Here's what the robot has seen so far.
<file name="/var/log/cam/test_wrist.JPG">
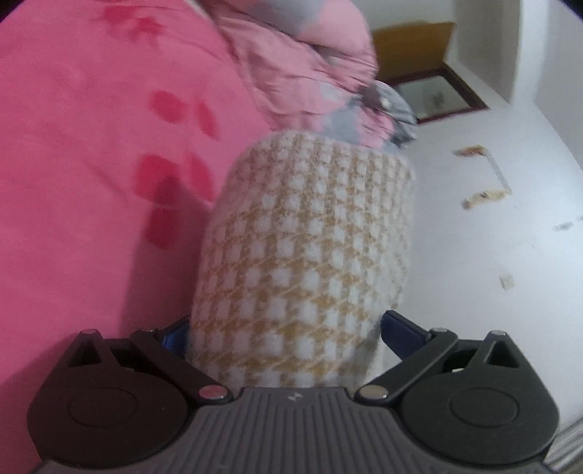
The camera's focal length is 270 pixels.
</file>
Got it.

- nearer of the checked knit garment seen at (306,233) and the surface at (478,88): checked knit garment seen at (306,233)
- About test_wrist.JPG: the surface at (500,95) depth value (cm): 174
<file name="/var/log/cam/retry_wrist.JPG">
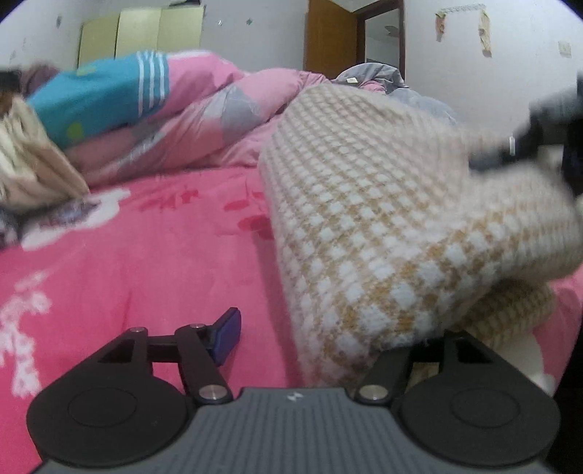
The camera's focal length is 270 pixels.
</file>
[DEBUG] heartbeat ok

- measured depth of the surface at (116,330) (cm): 15
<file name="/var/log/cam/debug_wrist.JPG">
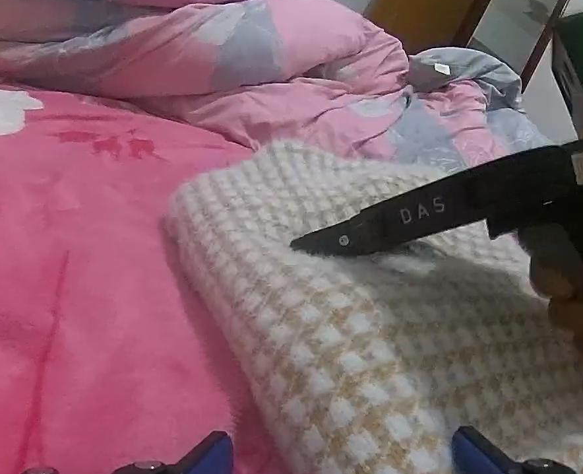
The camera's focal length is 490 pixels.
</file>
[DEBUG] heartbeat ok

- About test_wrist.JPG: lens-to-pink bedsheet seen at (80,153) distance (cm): 11
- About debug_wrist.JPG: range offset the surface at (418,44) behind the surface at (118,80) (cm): 208
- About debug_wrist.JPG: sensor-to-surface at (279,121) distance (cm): 78
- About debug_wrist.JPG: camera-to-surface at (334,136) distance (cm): 79
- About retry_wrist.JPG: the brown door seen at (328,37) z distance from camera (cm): 206
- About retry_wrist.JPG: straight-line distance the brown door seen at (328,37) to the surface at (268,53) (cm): 63
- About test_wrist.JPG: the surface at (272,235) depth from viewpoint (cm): 11
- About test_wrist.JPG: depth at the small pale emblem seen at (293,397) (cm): 6
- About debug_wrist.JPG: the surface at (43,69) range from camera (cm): 59
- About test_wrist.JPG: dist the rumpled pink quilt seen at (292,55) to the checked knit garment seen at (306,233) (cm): 51
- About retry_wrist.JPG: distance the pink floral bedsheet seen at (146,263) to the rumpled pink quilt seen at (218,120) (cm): 52
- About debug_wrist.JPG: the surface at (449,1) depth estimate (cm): 270
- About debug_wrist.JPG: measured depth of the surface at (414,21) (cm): 264
